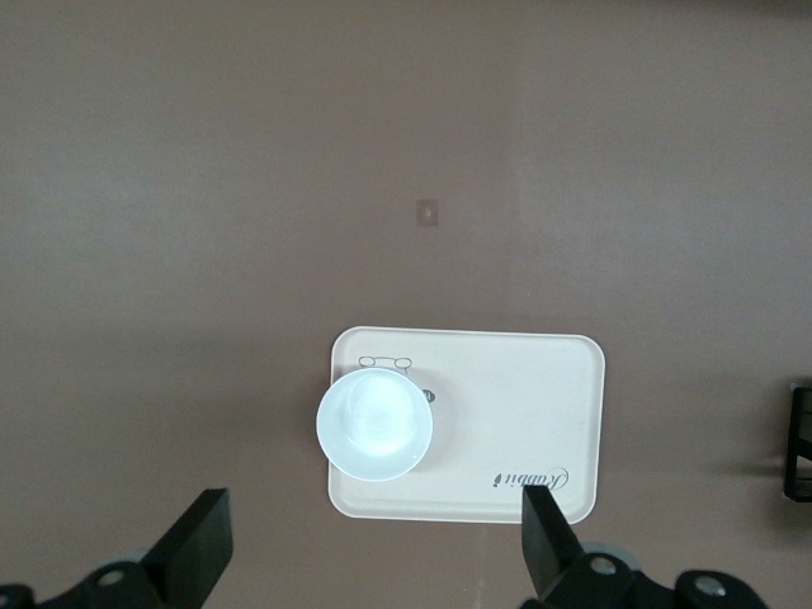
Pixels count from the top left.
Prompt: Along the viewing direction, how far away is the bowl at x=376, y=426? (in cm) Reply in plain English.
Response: From the lens, the bowl at x=376, y=426 is about 54.5 cm away.

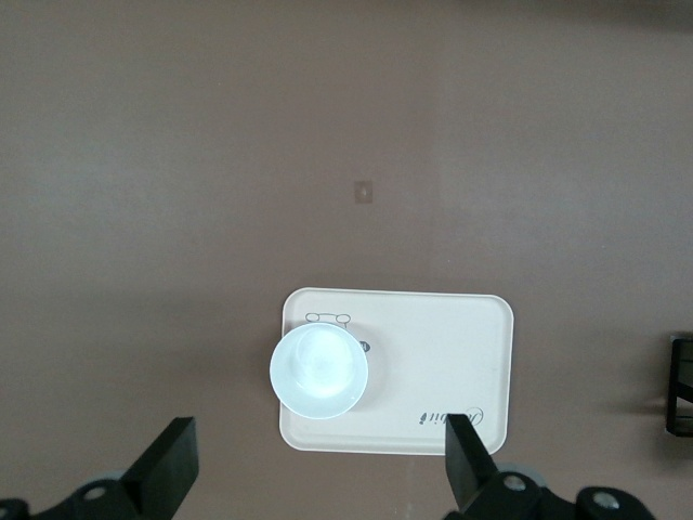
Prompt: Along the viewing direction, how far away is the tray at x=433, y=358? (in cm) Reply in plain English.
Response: From the lens, the tray at x=433, y=358 is about 56.6 cm away.

